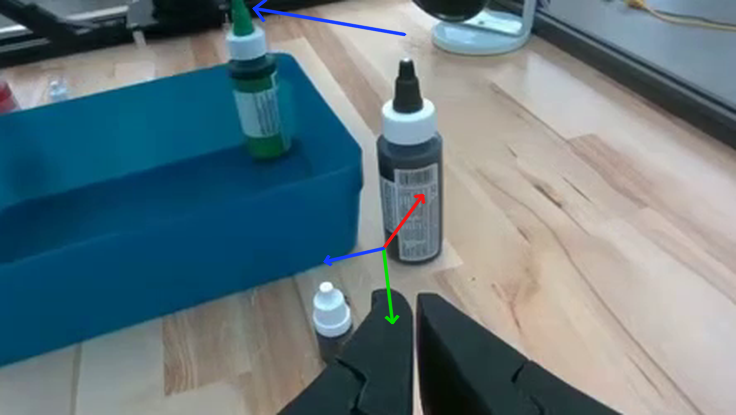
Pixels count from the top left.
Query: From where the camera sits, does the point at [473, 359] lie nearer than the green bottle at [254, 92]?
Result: Yes
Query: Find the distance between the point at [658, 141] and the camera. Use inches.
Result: 15.9in
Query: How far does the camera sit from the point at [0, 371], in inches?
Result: 11.1in
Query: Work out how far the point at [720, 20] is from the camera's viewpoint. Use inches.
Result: 106.6in
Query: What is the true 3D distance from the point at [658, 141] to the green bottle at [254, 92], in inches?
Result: 11.9in
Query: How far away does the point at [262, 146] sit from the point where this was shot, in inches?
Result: 16.4in
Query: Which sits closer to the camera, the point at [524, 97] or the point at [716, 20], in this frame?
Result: The point at [524, 97]
